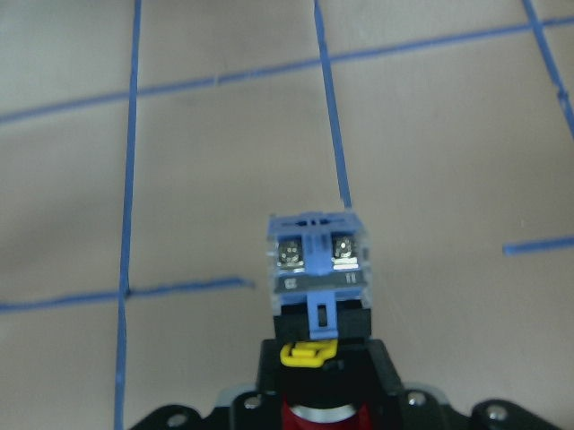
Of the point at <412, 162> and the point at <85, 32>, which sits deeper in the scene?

The point at <85, 32>.

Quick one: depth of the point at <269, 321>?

0.406 metres.

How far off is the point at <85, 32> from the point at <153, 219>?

0.336 metres.

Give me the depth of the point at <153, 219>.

0.470 metres.

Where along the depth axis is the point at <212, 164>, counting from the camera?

0.486 metres.

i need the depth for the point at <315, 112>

0.491 metres.

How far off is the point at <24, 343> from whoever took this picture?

0.435 metres.

